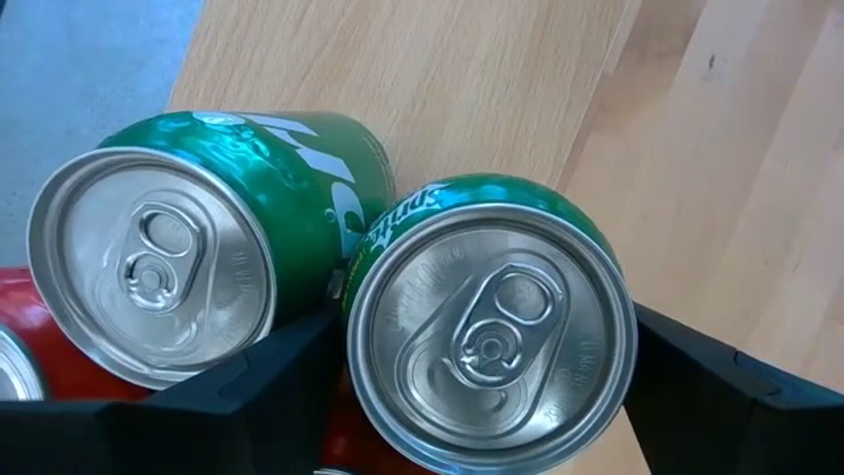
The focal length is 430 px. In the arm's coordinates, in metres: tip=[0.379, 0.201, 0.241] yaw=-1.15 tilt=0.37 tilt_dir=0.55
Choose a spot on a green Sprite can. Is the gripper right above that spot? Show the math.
Green Sprite can: at (488, 305)
Where the gripper would land: (465, 316)
Offset right in the image ≈ 0.004 m
Offset up in the image ≈ 0.006 m
Image right, in the arm's axes = (cos(yaw), sin(yaw)) = (cos(-1.15), sin(-1.15)) = (0.408, -0.913)
Image up, in the arm's axes = (-sin(yaw), cos(yaw)) = (0.913, 0.408)
Move = offset right * image right + offset up * image up = 0.004 * (0.408, -0.913) + 0.006 * (0.913, 0.408) = (0.007, -0.001) m
Goal = tip + move = (0.379, 0.201) + (0.007, -0.001) = (0.386, 0.200) m
Distance to move = sqrt(0.007^2 + (-0.001)^2) = 0.007 m
Lined up (within 0.02 m)? 0.007 < 0.02, so yes
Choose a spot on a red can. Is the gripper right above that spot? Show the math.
Red can: at (74, 376)
Where the gripper would land: (465, 316)
Offset right in the image ≈ -0.093 m
Offset up in the image ≈ -0.012 m
Image right, in the arm's axes = (cos(yaw), sin(yaw)) = (cos(-1.15), sin(-1.15)) = (0.408, -0.913)
Image up, in the arm's axes = (-sin(yaw), cos(yaw)) = (0.913, 0.408)
Move = offset right * image right + offset up * image up = -0.093 * (0.408, -0.913) + (-0.012) * (0.913, 0.408) = (-0.049, 0.080) m
Goal = tip + move = (0.379, 0.201) + (-0.049, 0.080) = (0.330, 0.281) m
Distance to move = sqrt((-0.049)^2 + 0.080^2) = 0.094 m
Lined up (within 0.02 m)? 0.094 >= 0.02, so no
